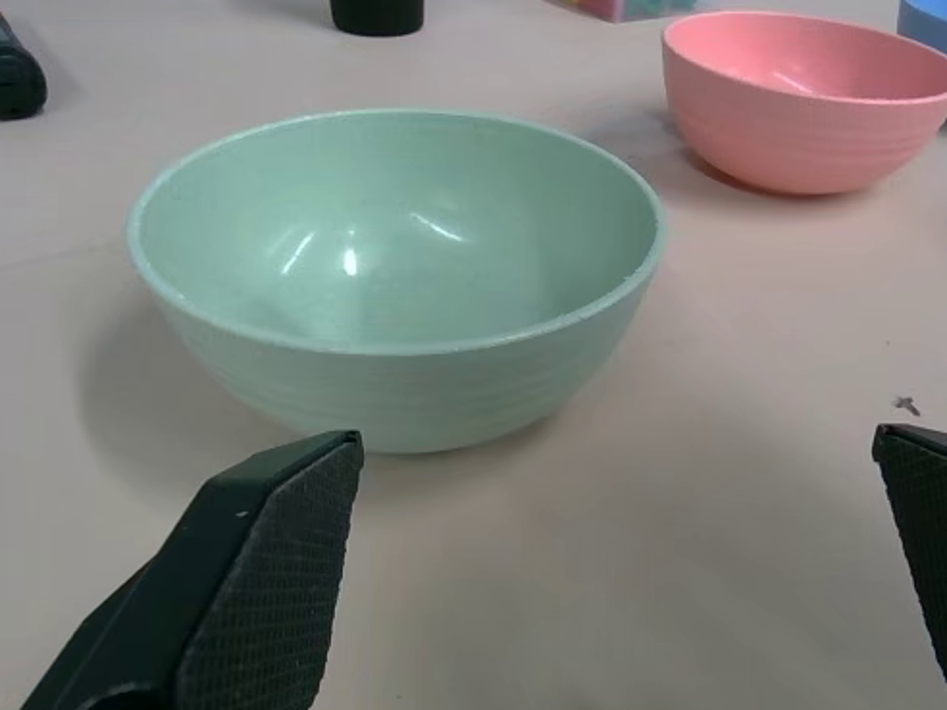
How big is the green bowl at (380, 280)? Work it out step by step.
Real size ≈ 11.5 cm
Endpoints: (145, 280), (649, 280)
Size in pixels = 649 - 145 = 504 px
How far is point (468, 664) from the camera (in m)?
0.16
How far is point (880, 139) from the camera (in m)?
0.31
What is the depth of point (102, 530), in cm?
18.4
